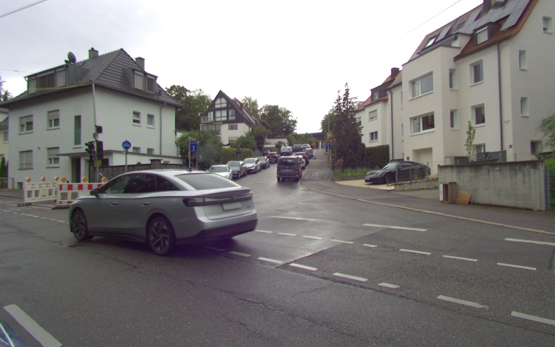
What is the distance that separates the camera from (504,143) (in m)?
22.1

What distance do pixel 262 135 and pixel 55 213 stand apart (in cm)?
4238

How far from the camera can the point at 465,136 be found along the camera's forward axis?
25.0 m

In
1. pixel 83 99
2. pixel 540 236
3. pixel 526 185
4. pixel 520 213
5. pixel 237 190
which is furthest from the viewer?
pixel 83 99

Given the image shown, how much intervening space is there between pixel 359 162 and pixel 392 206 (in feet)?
62.4

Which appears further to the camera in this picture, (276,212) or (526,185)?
(526,185)

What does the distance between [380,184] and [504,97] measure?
968cm

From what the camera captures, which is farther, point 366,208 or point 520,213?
point 366,208

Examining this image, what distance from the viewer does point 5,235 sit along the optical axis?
8.35 metres

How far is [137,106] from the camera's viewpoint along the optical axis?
27.2m

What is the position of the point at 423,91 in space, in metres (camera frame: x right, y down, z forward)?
(12.74, -6.93, 29.32)

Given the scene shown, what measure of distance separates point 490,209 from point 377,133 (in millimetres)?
35012

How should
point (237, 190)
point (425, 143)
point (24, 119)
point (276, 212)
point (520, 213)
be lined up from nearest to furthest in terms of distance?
point (237, 190) → point (276, 212) → point (520, 213) → point (425, 143) → point (24, 119)

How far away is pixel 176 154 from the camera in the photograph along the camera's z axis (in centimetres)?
3103

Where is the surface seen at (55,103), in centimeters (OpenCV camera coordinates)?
(-1774, -545, 2622)

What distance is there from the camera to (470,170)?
12.8 meters

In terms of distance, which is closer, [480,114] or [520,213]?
[520,213]

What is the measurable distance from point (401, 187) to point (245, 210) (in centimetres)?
1458

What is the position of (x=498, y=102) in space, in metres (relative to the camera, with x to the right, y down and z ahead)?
(14.64, -4.62, 22.47)

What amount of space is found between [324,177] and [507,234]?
23.2 m

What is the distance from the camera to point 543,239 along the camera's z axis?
21.4 ft

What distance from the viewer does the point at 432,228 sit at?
25.8 feet

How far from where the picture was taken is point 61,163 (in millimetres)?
25727
